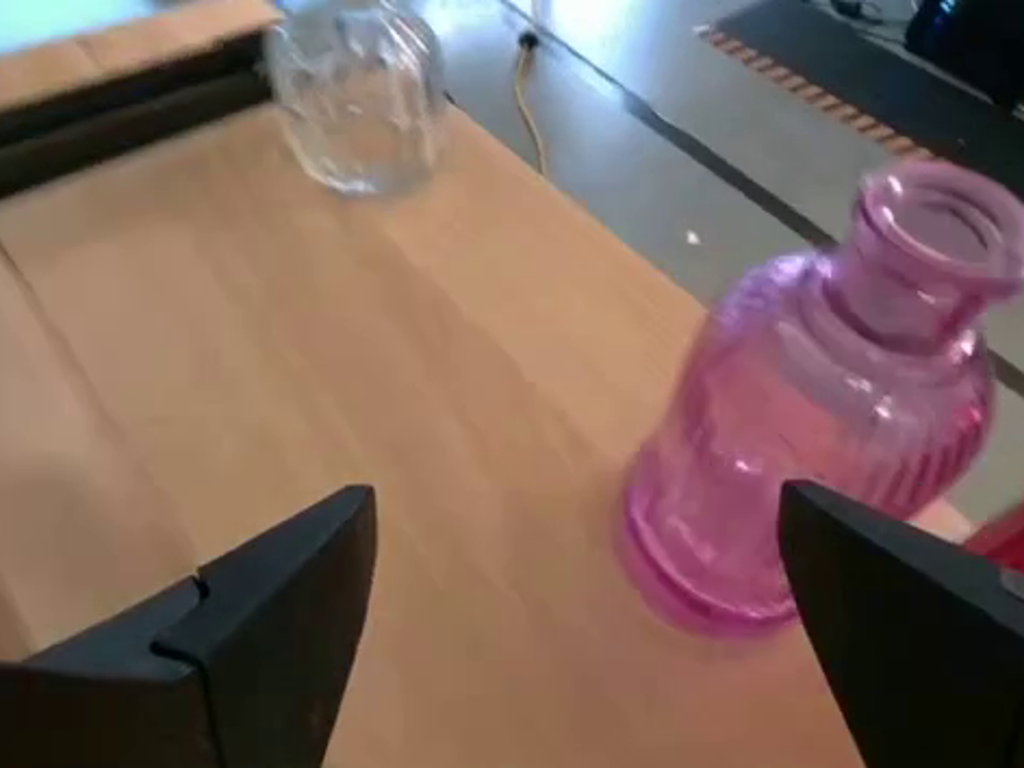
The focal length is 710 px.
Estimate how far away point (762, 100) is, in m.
2.137
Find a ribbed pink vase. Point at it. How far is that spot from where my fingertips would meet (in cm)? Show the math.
Where the fingertips would meet: at (584, 512), depth ≈ 10.9 cm
Ribbed pink vase: at (836, 382), depth ≈ 14.6 cm
Forward = object depth - fingertip depth = 14.6 - 10.9 = 3.7 cm
Right of the fingertips ≈ 5.6 cm
Down from the fingertips ≈ -2.0 cm
Straight-line distance = √(forward² + right² + down²) = √(3.7² + 5.6² + (-2.0)²) = 7.0 cm
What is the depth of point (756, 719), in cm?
18.7
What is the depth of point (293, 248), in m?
0.275
